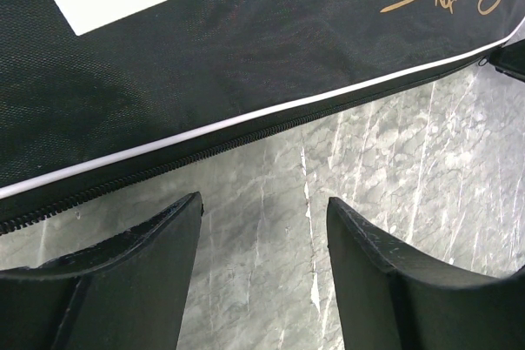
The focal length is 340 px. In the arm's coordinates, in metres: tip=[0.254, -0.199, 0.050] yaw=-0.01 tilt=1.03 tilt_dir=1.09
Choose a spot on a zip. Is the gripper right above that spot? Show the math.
Zip: pixel (37, 216)
Spot straight below the gripper: (221, 194)
Offset right in the picture ≈ -0.081 m
Offset up in the picture ≈ -0.003 m
Picture right, in the arm's axes = (cos(yaw), sin(yaw)) = (cos(-0.01), sin(-0.01)) = (1.000, -0.010)
Picture up, in the arm's axes = (-sin(yaw), cos(yaw)) = (0.010, 1.000)
Move = offset right * picture right + offset up * picture up = -0.081 * (1.000, -0.010) + (-0.003) * (0.010, 1.000) = (-0.081, -0.002) m
Target = tip + move = (0.254, -0.199) + (-0.081, -0.002) = (0.173, -0.201) m
Length of the move = sqrt((-0.081)^2 + (-0.002)^2) = 0.081 m
Lined up (within 0.02 m)? 0.081 >= 0.02, so no
